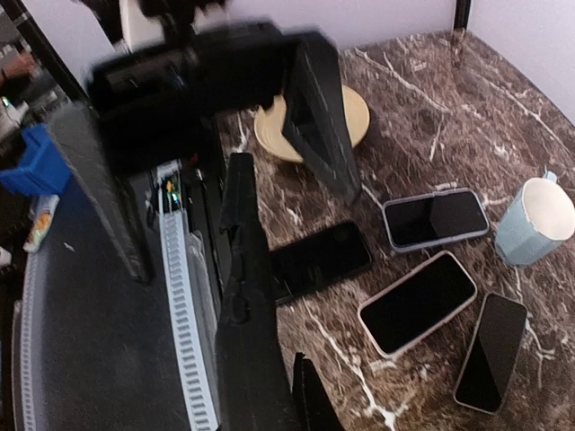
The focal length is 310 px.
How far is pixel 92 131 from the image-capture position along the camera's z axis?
0.325ft

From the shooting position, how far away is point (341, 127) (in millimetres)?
124

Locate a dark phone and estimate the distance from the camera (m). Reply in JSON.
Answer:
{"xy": [491, 353], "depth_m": 0.287}

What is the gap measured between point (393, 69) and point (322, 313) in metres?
0.519

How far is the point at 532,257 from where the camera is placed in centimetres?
28.2

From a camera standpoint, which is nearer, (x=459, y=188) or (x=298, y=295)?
(x=298, y=295)

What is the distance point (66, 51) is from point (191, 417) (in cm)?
71.6

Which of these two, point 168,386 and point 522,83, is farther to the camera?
point 522,83

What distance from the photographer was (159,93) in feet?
0.443

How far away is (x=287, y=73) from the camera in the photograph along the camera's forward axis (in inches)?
5.75

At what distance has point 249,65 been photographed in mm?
135

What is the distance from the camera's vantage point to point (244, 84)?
0.482 ft

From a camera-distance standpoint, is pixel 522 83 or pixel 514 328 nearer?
pixel 514 328

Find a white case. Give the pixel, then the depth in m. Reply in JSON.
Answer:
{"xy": [418, 301], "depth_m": 0.340}

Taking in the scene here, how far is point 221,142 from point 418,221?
360 mm

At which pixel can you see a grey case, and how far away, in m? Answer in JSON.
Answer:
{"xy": [437, 218], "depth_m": 0.385}

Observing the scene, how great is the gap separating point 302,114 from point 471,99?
1.757 feet

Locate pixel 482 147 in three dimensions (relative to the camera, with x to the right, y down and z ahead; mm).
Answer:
(348, -117, 439)

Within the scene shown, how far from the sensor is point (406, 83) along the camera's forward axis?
0.548 m

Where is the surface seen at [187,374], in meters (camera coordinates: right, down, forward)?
(-0.121, 0.208, 0.356)
